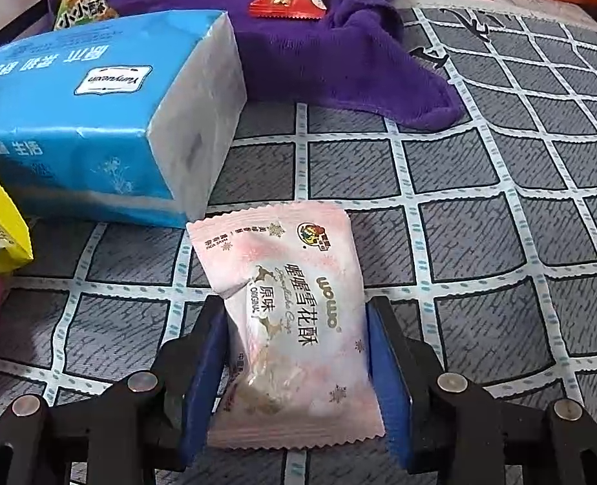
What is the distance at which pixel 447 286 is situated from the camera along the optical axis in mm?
128

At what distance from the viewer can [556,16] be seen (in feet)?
0.91

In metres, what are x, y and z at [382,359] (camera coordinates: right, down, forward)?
(0.021, 0.029, 0.095)

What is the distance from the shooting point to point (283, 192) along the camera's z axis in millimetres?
158

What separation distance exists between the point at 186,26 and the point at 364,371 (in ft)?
0.46

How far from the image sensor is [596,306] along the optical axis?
113 mm

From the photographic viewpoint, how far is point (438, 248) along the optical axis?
0.449ft

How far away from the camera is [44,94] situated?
11.9 centimetres

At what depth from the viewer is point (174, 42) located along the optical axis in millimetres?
129

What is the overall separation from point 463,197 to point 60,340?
16.2 centimetres

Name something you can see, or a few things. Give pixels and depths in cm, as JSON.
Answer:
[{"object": "blue tissue pack", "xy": [103, 115], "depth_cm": 10.9}, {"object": "pale pink nougat packet", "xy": [290, 316], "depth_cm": 9.9}, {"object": "towel", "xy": [309, 57], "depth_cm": 17.0}]

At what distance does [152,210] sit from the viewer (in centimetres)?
13.8

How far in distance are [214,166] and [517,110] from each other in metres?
0.16

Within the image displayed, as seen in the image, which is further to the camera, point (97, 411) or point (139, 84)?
point (139, 84)

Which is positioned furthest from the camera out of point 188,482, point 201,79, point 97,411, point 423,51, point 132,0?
point 132,0

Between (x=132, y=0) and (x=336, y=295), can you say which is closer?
(x=336, y=295)

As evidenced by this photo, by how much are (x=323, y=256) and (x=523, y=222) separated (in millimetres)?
83

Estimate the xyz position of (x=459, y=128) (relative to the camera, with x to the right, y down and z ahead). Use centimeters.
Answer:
(7.5, -5.2, 17.0)
